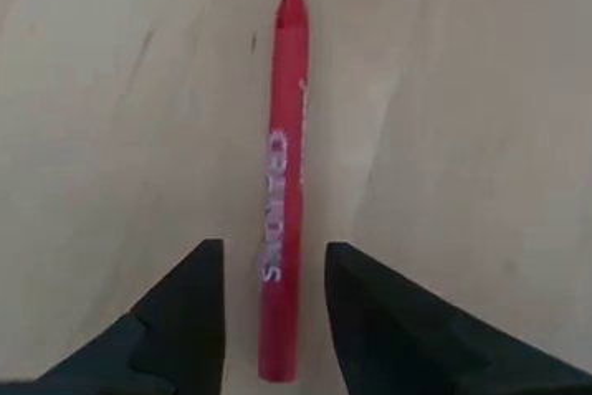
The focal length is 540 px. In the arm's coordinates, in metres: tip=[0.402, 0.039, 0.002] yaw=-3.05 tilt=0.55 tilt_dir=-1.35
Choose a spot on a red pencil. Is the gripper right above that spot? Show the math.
Red pencil: at (281, 265)
Spot straight below the gripper: (282, 267)
Error right in the picture ≈ 0.000 m
Error up in the picture ≈ 0.000 m
Picture right, in the arm's axes = (cos(yaw), sin(yaw)) = (cos(-3.05), sin(-3.05)) = (-0.996, -0.091)
Picture up, in the arm's axes = (-sin(yaw), cos(yaw)) = (0.091, -0.996)
Move = error right · picture right + error up · picture up = 0.000 · (-0.996, -0.091) + 0.000 · (0.091, -0.996) = (0.000, 0.000) m
Goal = tip + move = (0.402, 0.039) + (0.000, 0.000) = (0.402, 0.039) m
Length of the move = √(0.000² + 0.000²) = 0.000 m
Lined up (within 0.02 m)? 0.000 < 0.02, so yes
